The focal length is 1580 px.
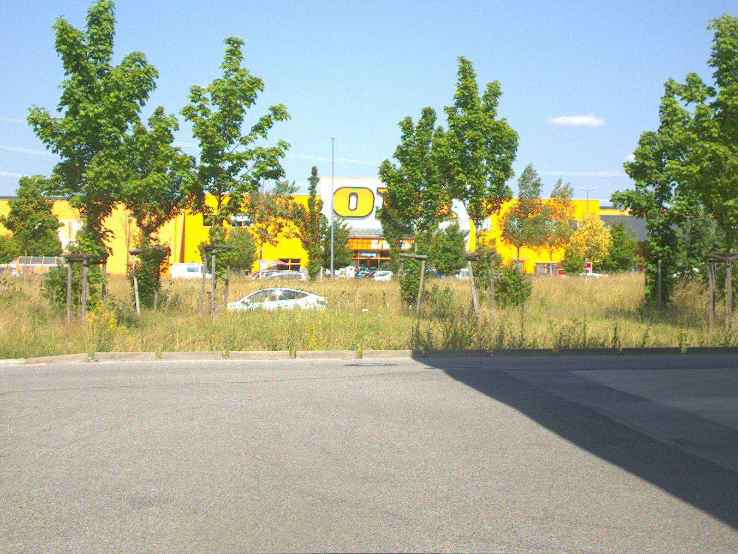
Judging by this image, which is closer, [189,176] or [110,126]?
[110,126]

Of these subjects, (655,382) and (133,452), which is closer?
(133,452)

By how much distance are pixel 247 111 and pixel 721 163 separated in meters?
10.5

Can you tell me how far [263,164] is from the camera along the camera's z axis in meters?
34.4

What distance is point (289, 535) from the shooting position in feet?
29.4

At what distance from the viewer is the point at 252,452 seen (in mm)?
12881

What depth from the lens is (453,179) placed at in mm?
38899

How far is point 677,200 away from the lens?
3950 centimetres

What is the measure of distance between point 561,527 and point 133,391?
36.8 feet

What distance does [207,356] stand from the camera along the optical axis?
26.2 metres

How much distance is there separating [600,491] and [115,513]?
3279 millimetres

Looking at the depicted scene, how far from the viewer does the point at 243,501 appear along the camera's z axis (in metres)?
10.1

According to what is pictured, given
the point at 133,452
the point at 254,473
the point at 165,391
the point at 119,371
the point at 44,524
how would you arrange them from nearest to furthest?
the point at 44,524 → the point at 254,473 → the point at 133,452 → the point at 165,391 → the point at 119,371

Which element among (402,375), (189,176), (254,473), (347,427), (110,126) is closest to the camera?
(254,473)

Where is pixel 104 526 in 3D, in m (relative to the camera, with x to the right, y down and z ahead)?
(-1.53, 1.43, 9.15)

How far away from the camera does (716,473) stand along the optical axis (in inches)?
450

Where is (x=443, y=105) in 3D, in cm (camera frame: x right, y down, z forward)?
(183, -420, 3888)

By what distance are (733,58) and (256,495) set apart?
2435cm

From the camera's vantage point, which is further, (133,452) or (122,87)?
(122,87)

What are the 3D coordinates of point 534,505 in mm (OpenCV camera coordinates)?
(1040, 1418, 9902)

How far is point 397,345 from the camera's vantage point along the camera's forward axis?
2724 centimetres

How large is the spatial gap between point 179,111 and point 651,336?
513 inches

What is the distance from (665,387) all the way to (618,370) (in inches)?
103
